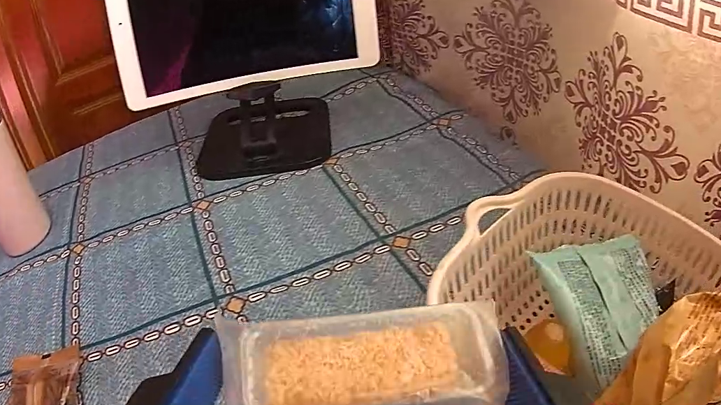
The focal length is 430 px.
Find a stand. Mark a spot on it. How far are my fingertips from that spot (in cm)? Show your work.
Where the fingertips would meet: pixel (354, 336), depth ≈ 13.1 cm
Stand: pixel (260, 136), depth ≈ 40.5 cm
Ahead = object depth − fingertip depth = 40.5 − 13.1 = 27.4 cm
Right of the fingertips ≈ -9.2 cm
Down from the fingertips ≈ -12.0 cm
Total distance = √(ahead² + right² + down²) = √(27.4² + (-9.2)² + (-12.0)²) = 31.3 cm
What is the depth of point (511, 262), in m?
0.240
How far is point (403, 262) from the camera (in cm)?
29.8
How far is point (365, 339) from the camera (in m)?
0.107
